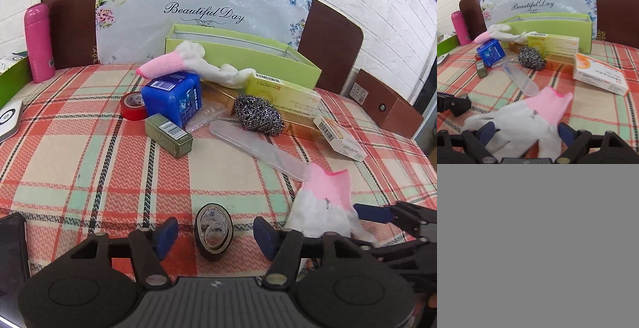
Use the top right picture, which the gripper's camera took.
the pink cuff near column 547, row 105 observed depth ... 18.8 cm
the spot at pixel column 445, row 10 depth from viewpoint ... 54.6 cm
the spot at pixel column 548, row 51 depth (from camera) ... 28.8 cm
farther one between the spot at pixel column 482, row 2 and the spot at pixel column 586, row 5 ... the spot at pixel column 482, row 2
